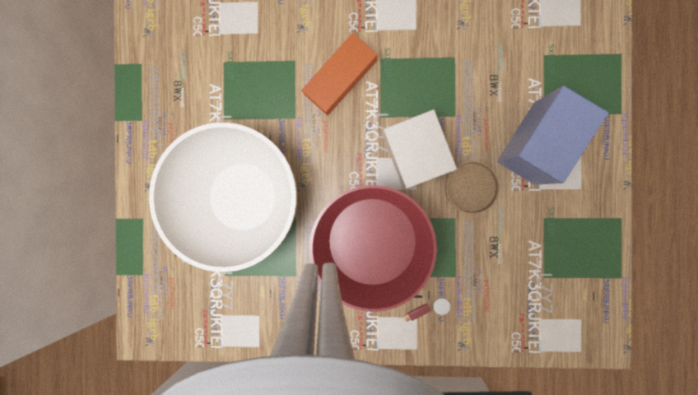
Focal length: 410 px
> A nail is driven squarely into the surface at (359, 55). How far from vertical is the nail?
0°
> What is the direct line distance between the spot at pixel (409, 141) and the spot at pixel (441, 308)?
220 mm
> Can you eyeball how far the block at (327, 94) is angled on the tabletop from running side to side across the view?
48°
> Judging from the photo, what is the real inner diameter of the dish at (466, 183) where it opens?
64 mm
